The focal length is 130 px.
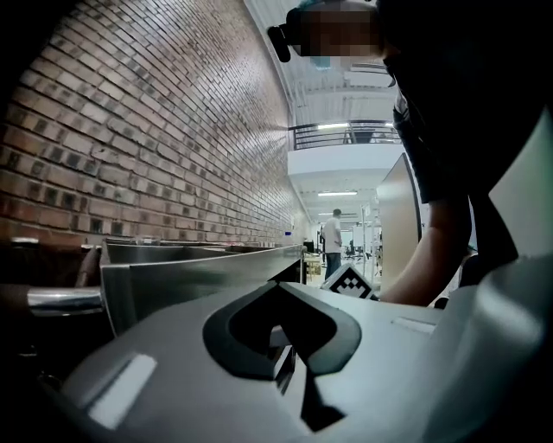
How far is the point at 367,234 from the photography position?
2851 millimetres

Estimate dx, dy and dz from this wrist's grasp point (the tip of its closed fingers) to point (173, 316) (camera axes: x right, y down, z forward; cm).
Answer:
(-13.1, 6.0, 0.0)

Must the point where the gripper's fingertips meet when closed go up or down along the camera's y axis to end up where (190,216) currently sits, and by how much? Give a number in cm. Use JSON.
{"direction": "up", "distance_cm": 7.5}

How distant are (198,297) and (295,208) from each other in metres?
3.33

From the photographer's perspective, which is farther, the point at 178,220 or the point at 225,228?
the point at 225,228

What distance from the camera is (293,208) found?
3216mm

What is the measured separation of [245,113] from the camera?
1.10 m

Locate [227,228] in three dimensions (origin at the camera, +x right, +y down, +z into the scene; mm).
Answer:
(-346, 56, 896)

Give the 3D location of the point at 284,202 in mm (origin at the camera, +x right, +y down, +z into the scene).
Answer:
(159, -358, 2433)

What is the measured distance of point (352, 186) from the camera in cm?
324.8

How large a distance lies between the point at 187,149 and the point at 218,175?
26.8 cm

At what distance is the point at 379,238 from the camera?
2.33 metres

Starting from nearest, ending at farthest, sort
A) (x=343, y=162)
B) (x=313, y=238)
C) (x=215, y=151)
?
(x=215, y=151)
(x=343, y=162)
(x=313, y=238)

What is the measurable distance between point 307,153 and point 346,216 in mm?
2888

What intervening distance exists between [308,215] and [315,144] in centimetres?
269.6

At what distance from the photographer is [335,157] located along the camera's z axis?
7.975 ft

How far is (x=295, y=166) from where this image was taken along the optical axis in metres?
2.66

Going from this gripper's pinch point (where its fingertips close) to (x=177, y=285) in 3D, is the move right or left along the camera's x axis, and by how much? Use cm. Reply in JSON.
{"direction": "left", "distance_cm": 11.2}

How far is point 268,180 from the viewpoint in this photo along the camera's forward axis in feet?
5.49

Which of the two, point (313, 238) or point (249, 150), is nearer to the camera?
point (249, 150)

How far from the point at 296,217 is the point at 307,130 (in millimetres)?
2349

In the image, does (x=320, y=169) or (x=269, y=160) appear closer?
(x=269, y=160)

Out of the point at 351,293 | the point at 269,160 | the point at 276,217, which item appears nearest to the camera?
the point at 351,293

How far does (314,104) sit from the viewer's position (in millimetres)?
3313

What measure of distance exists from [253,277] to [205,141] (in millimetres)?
836

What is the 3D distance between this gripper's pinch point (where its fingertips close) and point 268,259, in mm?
216

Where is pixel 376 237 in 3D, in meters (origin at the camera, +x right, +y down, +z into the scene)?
(2.124, 0.352, 2.364)
